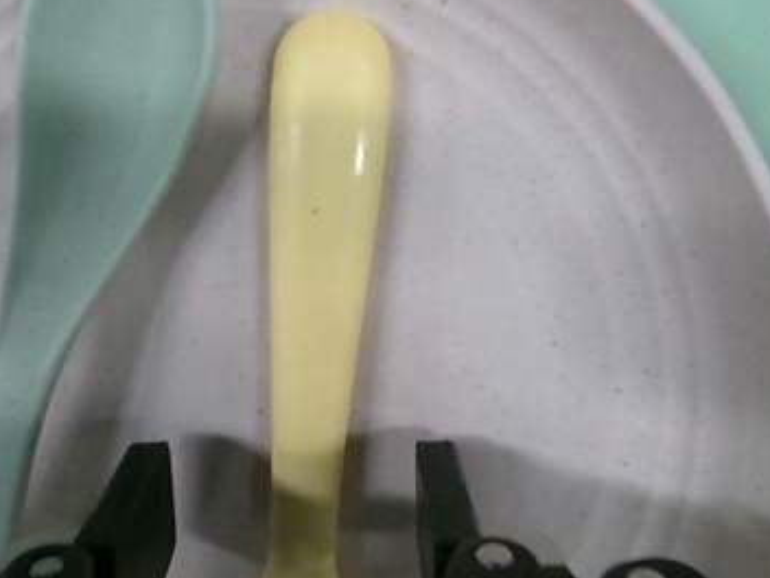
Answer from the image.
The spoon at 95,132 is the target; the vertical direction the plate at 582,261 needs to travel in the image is up.
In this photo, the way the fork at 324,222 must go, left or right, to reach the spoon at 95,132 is left.
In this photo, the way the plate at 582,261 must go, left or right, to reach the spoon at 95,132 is left.
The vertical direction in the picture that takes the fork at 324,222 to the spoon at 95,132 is up.
